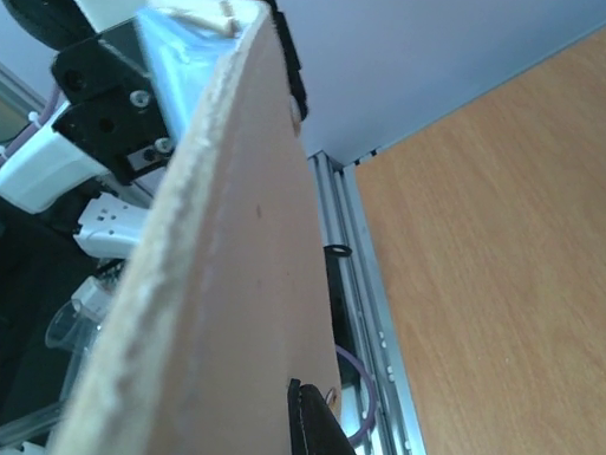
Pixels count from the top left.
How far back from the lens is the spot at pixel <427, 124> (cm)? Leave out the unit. 74.8
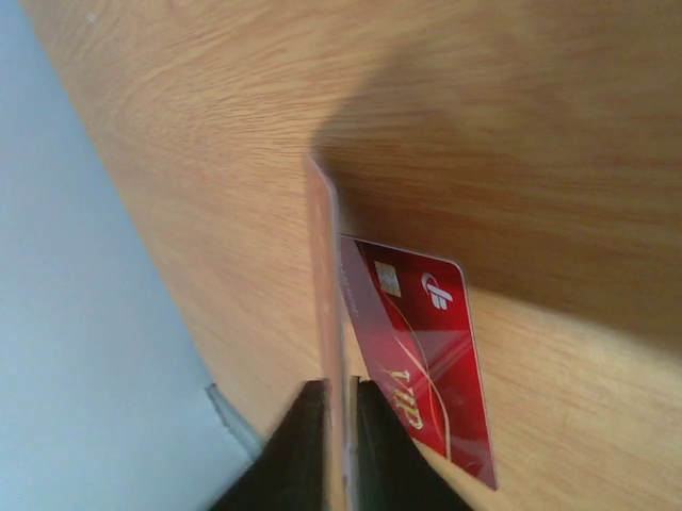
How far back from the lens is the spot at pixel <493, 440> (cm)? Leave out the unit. 11.9
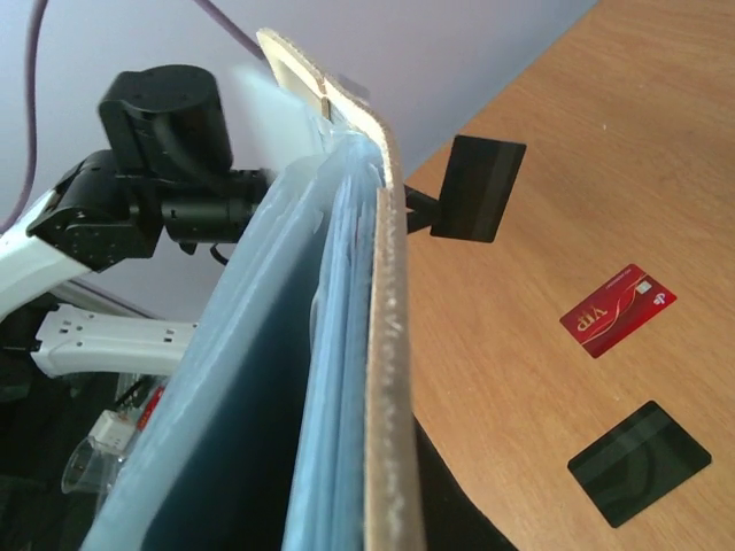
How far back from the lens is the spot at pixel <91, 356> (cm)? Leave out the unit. 46.2
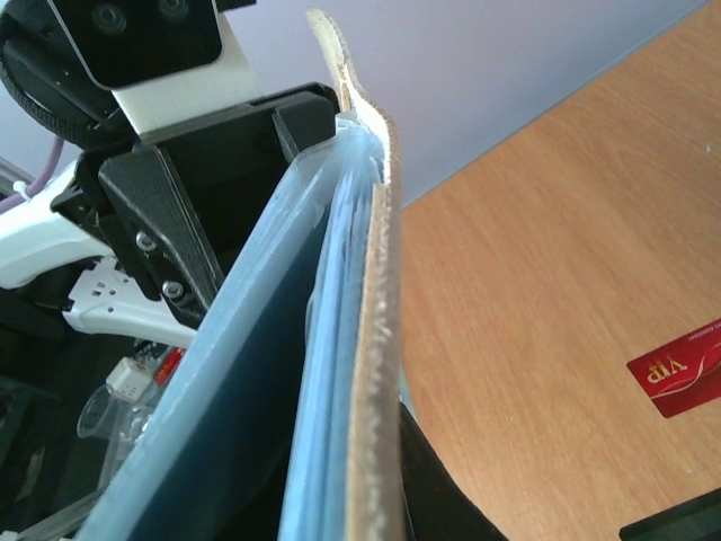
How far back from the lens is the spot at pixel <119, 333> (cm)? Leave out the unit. 45.3
